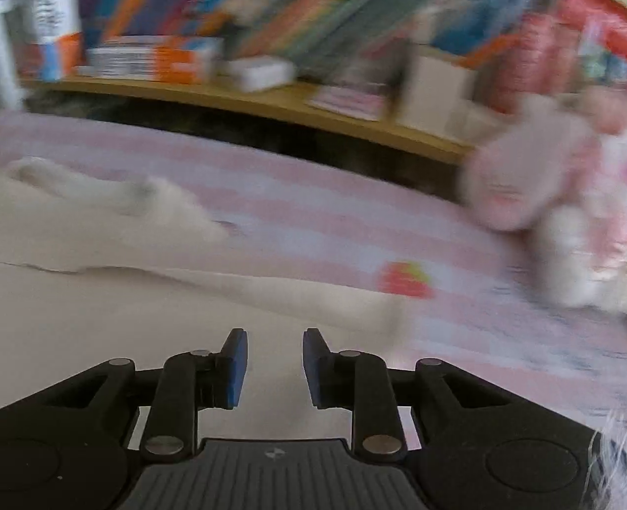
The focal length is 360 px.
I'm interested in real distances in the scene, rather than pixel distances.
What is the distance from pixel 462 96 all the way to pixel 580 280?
18.4 centimetres

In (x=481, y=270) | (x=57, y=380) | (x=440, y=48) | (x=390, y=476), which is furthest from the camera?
(x=440, y=48)

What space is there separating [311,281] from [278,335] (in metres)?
0.05

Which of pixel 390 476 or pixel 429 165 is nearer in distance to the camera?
pixel 390 476

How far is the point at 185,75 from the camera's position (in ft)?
1.10

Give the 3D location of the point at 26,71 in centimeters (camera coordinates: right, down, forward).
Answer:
(-40.2, -26.5, 35.8)

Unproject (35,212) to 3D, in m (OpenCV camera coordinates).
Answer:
(-0.235, -0.036, 0.248)

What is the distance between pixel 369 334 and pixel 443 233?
0.424ft

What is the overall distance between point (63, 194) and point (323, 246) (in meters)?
0.22

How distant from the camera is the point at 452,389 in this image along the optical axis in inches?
3.12

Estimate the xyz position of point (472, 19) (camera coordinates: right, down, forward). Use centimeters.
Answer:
(16.0, -22.2, 27.7)

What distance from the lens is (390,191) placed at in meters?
0.32

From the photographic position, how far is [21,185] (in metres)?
0.25

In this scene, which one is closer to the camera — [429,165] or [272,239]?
[272,239]

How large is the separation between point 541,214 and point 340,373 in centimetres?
24.9

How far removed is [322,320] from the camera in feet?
0.70

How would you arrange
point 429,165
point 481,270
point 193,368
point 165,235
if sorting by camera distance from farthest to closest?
point 429,165 → point 481,270 → point 165,235 → point 193,368

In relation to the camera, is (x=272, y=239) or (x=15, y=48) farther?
(x=15, y=48)

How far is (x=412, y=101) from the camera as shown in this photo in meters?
0.31

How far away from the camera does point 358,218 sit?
0.949 ft

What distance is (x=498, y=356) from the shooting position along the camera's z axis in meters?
0.22

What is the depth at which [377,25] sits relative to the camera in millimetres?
308

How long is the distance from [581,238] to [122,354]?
317 millimetres
